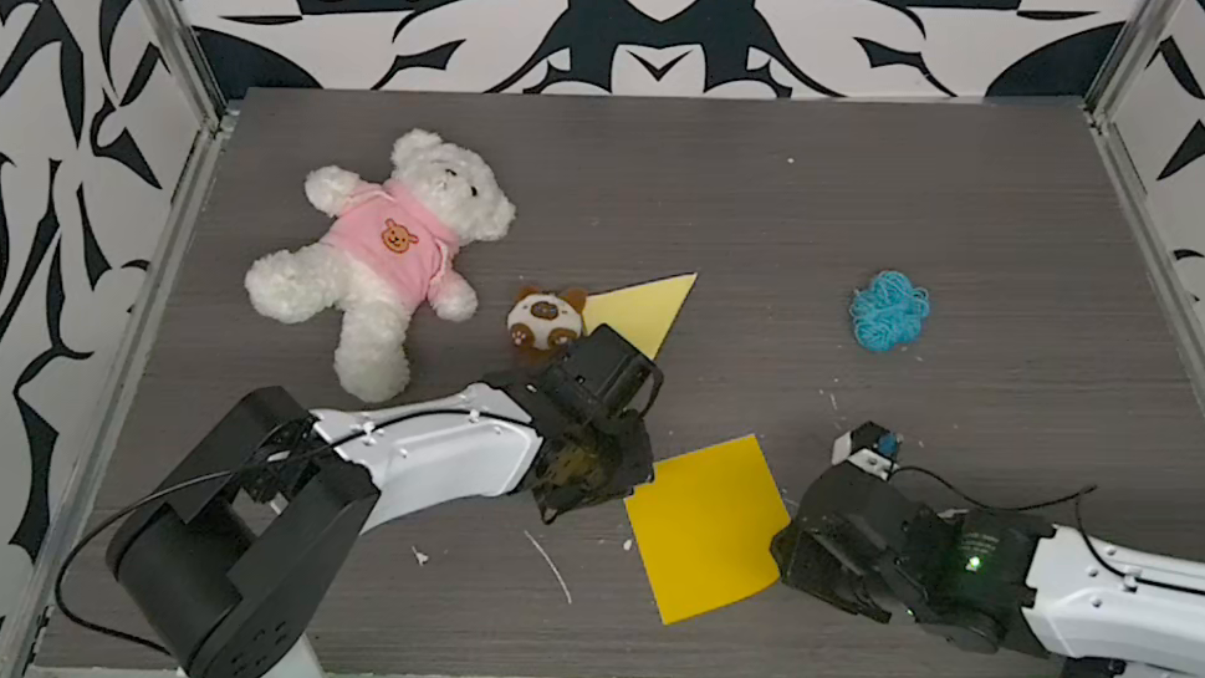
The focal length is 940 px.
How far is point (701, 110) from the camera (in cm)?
124.8
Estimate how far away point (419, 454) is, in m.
0.541
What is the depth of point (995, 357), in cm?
100.1
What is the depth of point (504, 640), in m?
0.821
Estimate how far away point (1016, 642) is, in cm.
59.3
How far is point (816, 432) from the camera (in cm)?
95.2
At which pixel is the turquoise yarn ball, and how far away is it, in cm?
(887, 314), 99.9 cm
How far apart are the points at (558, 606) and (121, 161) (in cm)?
69.4
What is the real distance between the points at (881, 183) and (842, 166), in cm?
5.3
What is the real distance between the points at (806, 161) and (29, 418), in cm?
89.2
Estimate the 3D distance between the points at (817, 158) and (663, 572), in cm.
56.3
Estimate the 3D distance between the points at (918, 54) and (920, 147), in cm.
12.2
